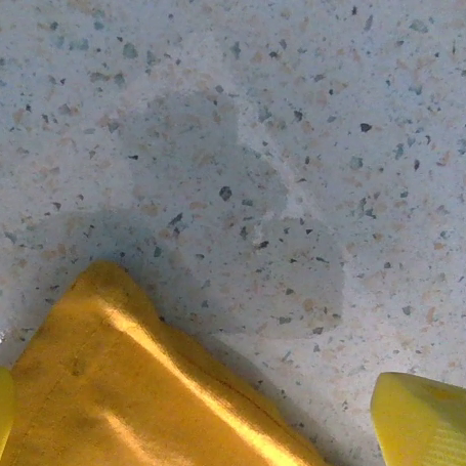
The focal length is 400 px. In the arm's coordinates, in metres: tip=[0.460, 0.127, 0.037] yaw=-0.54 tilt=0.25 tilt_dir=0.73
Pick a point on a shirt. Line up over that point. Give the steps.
Shirt: pixel (126, 411)
Where the gripper would land: (186, 350)
Gap right in the image ≈ -0.018 m
Gap up in the image ≈ -0.020 m
Image right, in the arm's axes = (cos(yaw), sin(yaw)) = (cos(-0.54), sin(-0.54)) = (0.858, -0.514)
Image up, in the arm's axes = (-sin(yaw), cos(yaw)) = (0.514, 0.858)
Move = gap right * image right + gap up * image up = -0.018 * (0.858, -0.514) + (-0.020) * (0.514, 0.858) = (-0.026, -0.008) m
New position = tip + move = (0.460, 0.127) + (-0.026, -0.008) = (0.434, 0.119) m
Distance to move = sqrt((-0.026)^2 + (-0.008)^2) = 0.027 m
Lined up before the move (within 0.02 m)? 0.027 >= 0.02, so no
